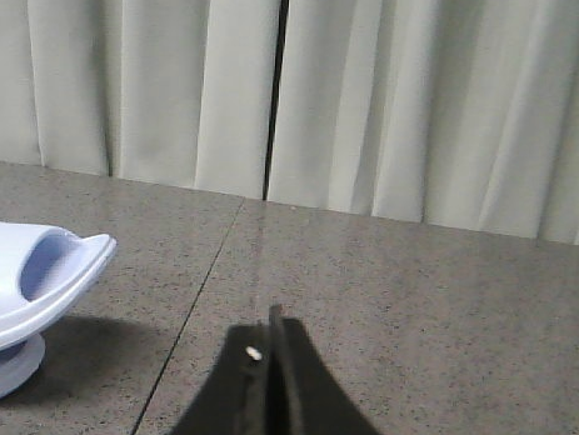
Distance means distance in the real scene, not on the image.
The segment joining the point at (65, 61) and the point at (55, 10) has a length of 0.058 m.
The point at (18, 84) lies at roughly 0.735 m from the camera.
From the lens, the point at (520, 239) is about 0.743 m away.
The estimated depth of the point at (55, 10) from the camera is 0.685 m.
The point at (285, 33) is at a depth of 0.691 m.
